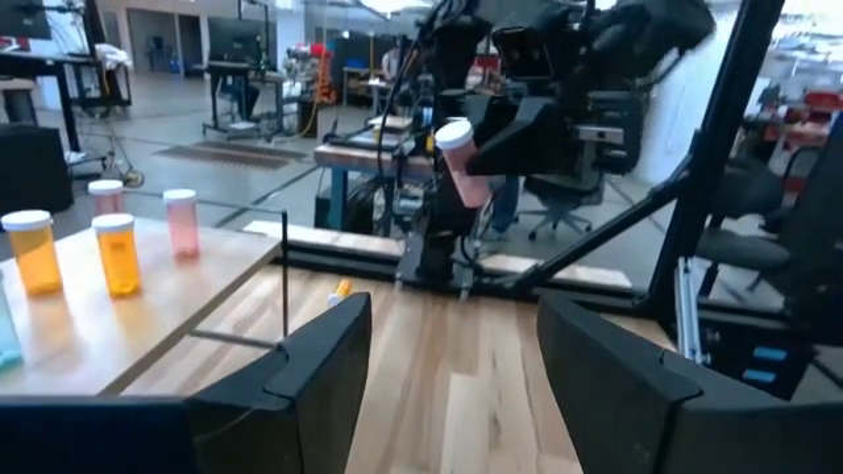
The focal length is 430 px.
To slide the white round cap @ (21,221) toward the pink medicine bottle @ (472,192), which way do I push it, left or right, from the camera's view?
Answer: right
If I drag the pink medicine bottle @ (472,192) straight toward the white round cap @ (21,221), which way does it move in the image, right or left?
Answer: left
